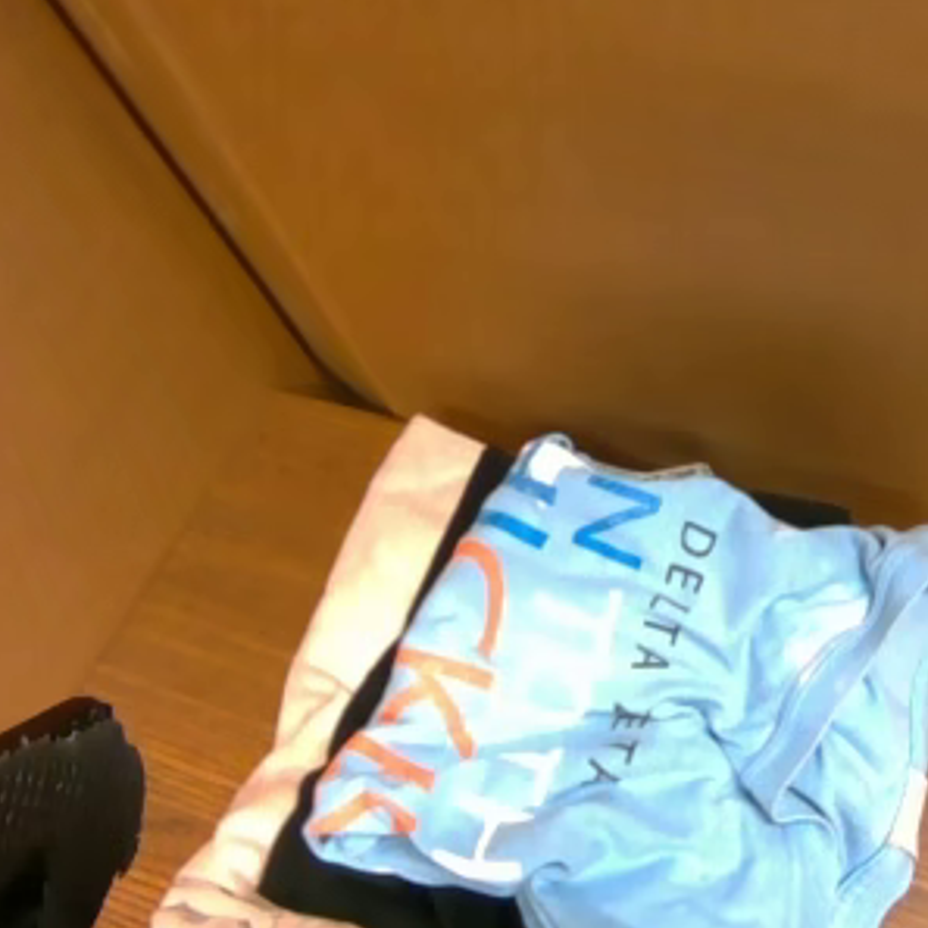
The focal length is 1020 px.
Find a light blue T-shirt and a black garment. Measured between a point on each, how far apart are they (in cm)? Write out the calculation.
Light blue T-shirt: at (632, 757), depth: about 37.8 cm
Black garment: at (398, 907), depth: about 38.9 cm
Offset in the image plane: about 10.9 cm
Depth offset = 38.9 - 37.8 = 1.1 cm
Total distance = sqrt(offset in the image plane^2 + depth offset^2) = sqrt(10.9^2 + 1.1^2) = 11.0 cm
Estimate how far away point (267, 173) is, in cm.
44.1
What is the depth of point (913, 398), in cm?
42.0
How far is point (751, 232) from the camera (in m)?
0.362
